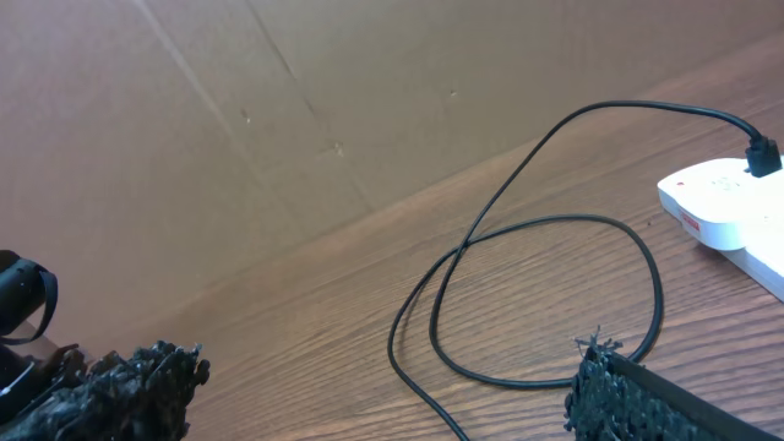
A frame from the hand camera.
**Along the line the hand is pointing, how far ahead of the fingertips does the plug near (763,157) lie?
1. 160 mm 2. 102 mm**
1. 160 mm

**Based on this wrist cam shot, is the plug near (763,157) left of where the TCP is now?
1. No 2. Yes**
1. No

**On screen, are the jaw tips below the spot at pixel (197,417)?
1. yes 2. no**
2. no

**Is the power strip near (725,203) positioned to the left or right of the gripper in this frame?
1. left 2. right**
2. right

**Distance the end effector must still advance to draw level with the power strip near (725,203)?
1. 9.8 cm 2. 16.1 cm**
2. 16.1 cm

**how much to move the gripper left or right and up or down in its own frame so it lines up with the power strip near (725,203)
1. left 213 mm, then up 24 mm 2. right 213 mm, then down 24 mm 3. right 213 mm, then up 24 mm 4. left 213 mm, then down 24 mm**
2. right 213 mm, then down 24 mm

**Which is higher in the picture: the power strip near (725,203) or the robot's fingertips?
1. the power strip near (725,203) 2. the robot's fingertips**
1. the power strip near (725,203)

